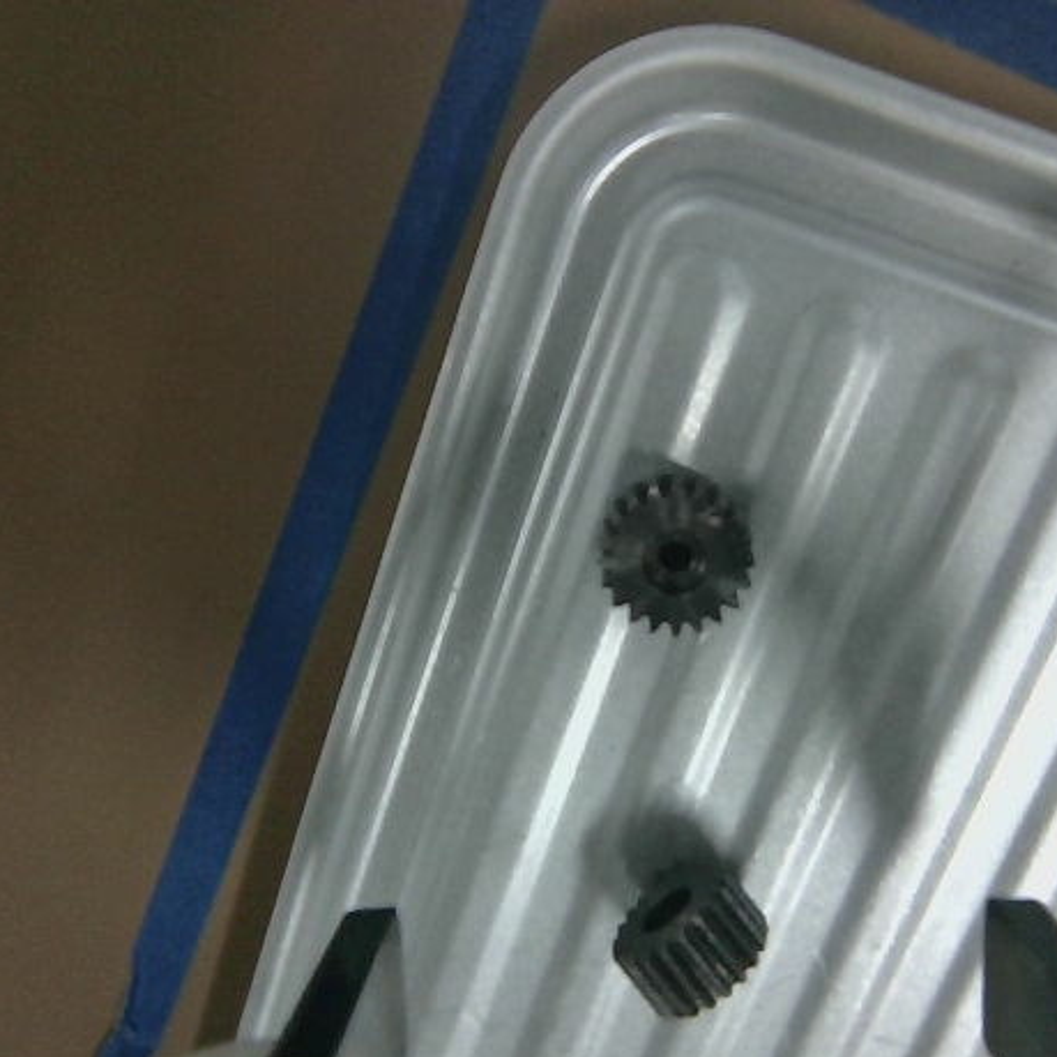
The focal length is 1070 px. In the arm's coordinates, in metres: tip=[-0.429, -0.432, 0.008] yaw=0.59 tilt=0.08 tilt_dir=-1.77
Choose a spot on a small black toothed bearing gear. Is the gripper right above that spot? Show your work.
Small black toothed bearing gear: at (692, 933)
Where the gripper would land: (686, 938)
Error right in the picture ≈ 0.001 m
Error up in the picture ≈ 0.003 m
Picture right, in the arm's axes = (cos(yaw), sin(yaw)) = (cos(0.59), sin(0.59)) = (0.831, 0.556)
Picture up, in the arm's axes = (-sin(yaw), cos(yaw)) = (-0.556, 0.831)
Move = error right × picture right + error up × picture up = 0.001 × (0.831, 0.556) + 0.003 × (-0.556, 0.831) = (-0.001, 0.003) m
Target = tip + move = (-0.429, -0.432) + (-0.001, 0.003) = (-0.430, -0.429) m
Length of the move = √((-0.001)² + 0.003²) = 0.003 m
Lined up (within 0.02 m)? 0.003 < 0.02, so yes
